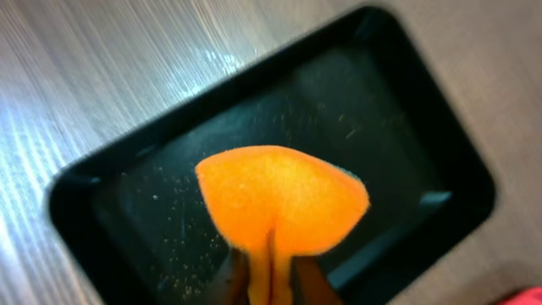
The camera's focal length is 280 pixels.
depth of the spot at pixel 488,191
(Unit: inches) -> It's 8.3 inches away.
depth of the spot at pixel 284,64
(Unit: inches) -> It's 8.3 inches away.
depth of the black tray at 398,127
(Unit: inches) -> It's 9.5 inches away.
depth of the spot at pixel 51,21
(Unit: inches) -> It's 7.9 inches away.
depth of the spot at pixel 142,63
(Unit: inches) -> It's 8.3 inches away.
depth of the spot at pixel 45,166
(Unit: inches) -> It's 7.6 inches away.
